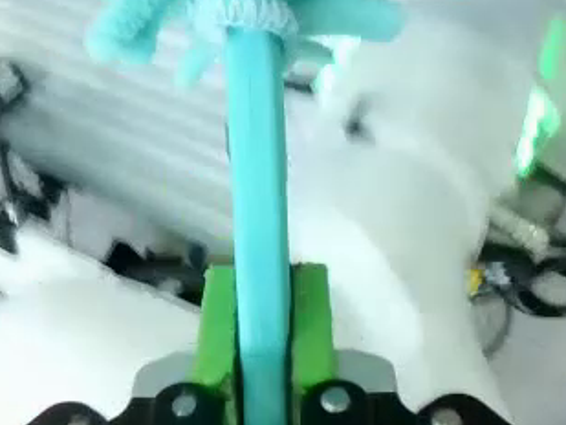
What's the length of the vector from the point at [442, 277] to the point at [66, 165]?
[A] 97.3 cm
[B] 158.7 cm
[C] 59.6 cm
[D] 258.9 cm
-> [C]
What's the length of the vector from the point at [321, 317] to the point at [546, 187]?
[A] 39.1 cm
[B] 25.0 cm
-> [A]
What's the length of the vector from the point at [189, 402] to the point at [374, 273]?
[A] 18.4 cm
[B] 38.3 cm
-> [A]
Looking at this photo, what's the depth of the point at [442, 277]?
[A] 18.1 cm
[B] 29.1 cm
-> [B]
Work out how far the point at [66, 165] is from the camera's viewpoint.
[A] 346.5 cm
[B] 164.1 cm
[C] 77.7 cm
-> [C]
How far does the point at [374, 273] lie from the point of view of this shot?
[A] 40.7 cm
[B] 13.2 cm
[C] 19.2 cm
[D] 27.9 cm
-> [D]
